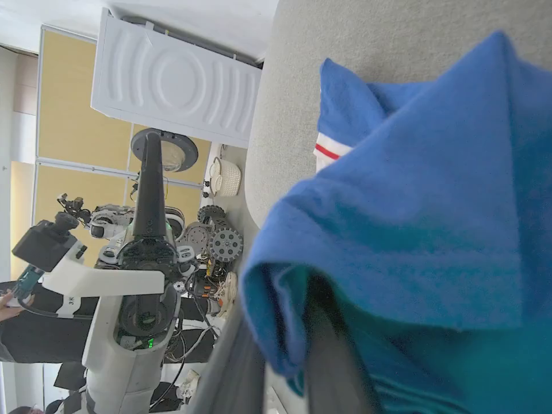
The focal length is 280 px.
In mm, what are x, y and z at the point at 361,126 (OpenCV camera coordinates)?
(60, -57, 198)

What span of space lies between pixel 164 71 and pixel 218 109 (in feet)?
1.15

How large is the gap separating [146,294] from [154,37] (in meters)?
1.72

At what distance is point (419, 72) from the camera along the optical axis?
0.612ft

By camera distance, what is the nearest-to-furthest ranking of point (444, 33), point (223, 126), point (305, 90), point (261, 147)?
1. point (444, 33)
2. point (305, 90)
3. point (261, 147)
4. point (223, 126)

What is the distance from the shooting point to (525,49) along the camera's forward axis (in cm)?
13.0

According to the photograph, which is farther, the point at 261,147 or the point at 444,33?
the point at 261,147

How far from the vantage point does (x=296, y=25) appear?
37.0 cm

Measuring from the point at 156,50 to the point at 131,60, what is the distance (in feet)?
0.46

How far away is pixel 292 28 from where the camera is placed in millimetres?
379

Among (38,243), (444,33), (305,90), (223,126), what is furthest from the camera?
(223,126)

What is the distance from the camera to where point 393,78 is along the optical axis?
0.21m

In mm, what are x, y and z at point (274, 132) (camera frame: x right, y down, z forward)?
(-2, -105, 399)

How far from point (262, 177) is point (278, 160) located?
0.06m

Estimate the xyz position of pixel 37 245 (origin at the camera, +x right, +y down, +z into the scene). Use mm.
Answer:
(-191, 31, 229)

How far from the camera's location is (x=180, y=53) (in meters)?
1.59

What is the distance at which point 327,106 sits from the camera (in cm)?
22.1

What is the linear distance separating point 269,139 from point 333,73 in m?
0.20

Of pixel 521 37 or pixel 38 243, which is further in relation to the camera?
pixel 38 243

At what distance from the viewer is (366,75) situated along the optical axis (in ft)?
0.77

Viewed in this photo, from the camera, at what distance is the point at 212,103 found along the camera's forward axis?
1705 millimetres

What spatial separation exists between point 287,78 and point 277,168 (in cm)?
12.1
